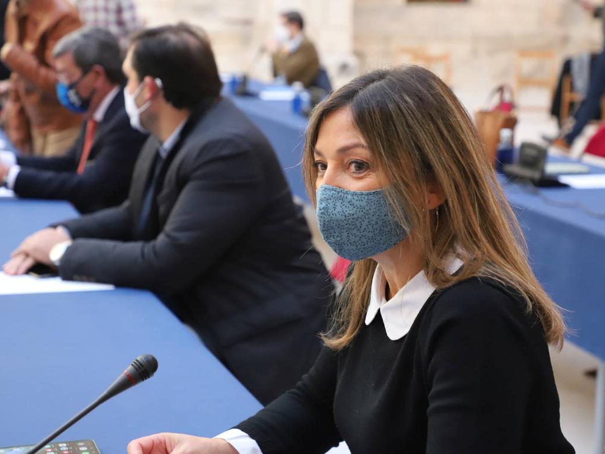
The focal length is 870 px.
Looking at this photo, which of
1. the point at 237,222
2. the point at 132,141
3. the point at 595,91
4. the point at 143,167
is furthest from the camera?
the point at 595,91

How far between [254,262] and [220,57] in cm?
940

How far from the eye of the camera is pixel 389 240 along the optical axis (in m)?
1.16

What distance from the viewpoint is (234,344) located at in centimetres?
214

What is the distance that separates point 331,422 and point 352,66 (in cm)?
960

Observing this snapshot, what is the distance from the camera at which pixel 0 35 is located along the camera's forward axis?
606 centimetres

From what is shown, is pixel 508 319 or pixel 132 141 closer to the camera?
pixel 508 319

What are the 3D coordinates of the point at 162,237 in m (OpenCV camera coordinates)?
(-0.34, 0.03, 2.11)

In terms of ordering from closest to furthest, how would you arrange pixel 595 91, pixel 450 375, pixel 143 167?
1. pixel 450 375
2. pixel 143 167
3. pixel 595 91

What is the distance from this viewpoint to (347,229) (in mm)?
1160

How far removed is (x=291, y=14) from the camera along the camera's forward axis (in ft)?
25.8

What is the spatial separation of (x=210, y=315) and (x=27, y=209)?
3.11 ft

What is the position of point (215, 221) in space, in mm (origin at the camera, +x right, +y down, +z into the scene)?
(-208, -13, 2092)

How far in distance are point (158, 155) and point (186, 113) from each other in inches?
7.4

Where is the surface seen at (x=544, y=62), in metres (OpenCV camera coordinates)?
(3.35, -2.28, 12.20)

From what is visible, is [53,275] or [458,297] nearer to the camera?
[458,297]

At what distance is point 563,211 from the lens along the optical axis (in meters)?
2.92

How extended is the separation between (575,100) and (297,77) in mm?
3164

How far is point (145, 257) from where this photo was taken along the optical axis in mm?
2091

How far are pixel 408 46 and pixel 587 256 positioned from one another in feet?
32.4

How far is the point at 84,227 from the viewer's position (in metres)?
2.56

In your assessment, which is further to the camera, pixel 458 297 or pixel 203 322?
pixel 203 322

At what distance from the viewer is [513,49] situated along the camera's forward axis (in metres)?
12.4
